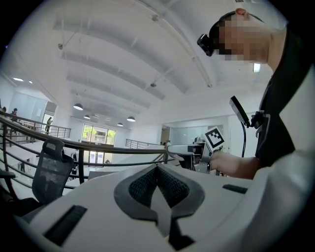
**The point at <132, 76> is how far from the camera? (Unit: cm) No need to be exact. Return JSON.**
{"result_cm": 290}

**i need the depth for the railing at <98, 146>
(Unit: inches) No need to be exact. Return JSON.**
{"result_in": 28}

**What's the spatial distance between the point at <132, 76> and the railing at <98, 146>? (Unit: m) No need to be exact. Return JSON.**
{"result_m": 3.36}

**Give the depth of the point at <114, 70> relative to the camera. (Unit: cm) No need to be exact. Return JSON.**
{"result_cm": 250}

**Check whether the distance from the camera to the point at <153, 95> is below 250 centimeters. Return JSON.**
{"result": false}

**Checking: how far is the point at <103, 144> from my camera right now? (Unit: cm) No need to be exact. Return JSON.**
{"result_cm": 606}

